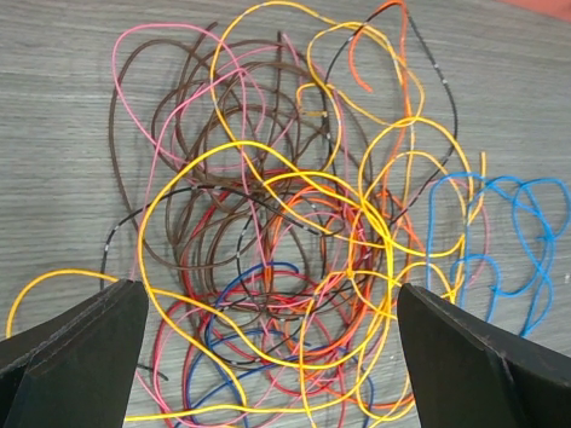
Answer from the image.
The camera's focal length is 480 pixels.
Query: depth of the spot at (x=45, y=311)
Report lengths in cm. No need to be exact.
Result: Approximately 23 cm.
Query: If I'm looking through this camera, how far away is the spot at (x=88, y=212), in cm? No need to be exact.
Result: Looks like 24 cm.
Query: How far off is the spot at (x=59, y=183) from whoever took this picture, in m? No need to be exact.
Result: 0.24 m, roughly.
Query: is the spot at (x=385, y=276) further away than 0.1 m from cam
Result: yes
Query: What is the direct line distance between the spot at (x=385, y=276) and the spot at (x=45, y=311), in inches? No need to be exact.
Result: About 8 in.
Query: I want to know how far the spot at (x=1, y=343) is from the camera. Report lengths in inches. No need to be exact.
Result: It's roughly 4 in from the lens.
